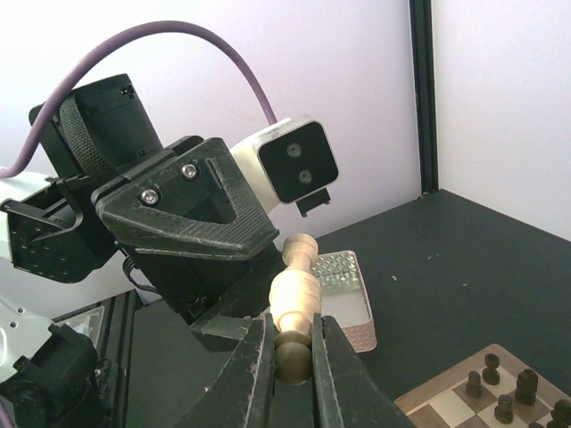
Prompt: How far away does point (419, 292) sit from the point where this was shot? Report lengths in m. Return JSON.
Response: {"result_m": 0.535}

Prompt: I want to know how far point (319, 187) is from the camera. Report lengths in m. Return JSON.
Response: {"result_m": 0.216}

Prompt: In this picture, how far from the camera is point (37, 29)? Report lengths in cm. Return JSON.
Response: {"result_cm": 53.2}

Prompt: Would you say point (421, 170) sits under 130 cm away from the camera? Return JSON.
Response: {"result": true}

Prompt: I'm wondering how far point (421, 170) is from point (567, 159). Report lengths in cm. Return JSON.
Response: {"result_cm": 33.3}

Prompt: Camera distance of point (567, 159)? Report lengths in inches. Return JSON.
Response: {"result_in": 21.3}

